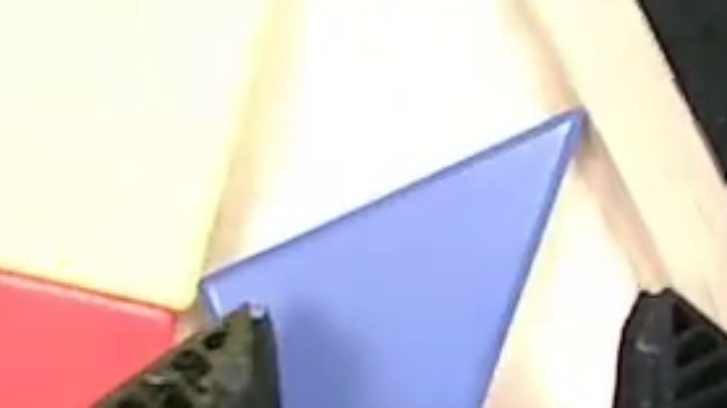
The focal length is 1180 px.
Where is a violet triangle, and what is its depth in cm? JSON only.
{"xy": [404, 364], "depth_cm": 14.4}
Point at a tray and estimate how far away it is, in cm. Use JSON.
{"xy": [600, 48], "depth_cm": 14.6}
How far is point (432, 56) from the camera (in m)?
0.14
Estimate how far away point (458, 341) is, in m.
0.14
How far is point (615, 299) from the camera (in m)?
0.15
